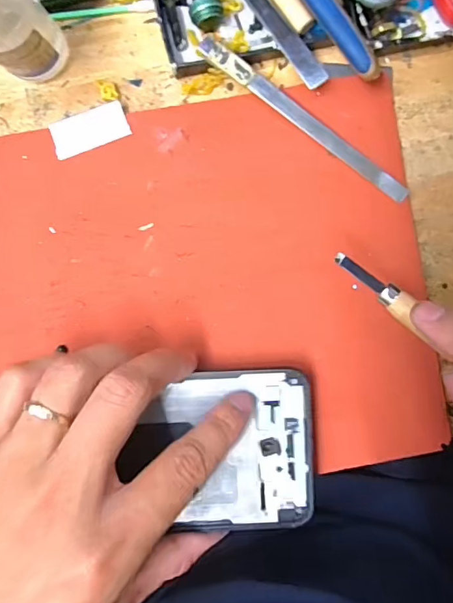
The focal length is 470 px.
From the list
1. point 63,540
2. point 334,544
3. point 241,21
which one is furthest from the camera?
point 334,544

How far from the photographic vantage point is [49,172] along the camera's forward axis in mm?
242

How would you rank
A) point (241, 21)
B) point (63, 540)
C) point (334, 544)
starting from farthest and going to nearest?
point (334, 544) > point (241, 21) > point (63, 540)

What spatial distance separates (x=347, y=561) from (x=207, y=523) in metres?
0.182

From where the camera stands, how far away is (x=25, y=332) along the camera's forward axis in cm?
25.0

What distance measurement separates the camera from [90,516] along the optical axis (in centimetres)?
17.8

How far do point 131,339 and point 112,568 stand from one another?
10.6 centimetres

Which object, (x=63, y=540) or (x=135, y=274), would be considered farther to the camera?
(x=135, y=274)

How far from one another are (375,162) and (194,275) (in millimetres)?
114

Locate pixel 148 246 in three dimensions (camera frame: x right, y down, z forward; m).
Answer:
(-0.041, -0.030, 0.246)

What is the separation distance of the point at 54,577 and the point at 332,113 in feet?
0.766

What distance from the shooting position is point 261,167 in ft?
0.791

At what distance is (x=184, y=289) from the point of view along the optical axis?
0.812 ft

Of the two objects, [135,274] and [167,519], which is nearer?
[167,519]

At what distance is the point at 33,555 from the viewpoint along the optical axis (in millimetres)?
172

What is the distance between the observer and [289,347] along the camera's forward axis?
0.818ft

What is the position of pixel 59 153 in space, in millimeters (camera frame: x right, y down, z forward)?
(-87, -78, 241)

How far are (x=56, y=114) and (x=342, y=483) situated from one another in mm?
334

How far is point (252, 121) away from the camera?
0.237m

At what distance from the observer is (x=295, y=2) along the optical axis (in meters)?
0.222

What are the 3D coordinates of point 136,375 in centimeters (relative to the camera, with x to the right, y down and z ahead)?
(-3.6, 2.9, 19.4)
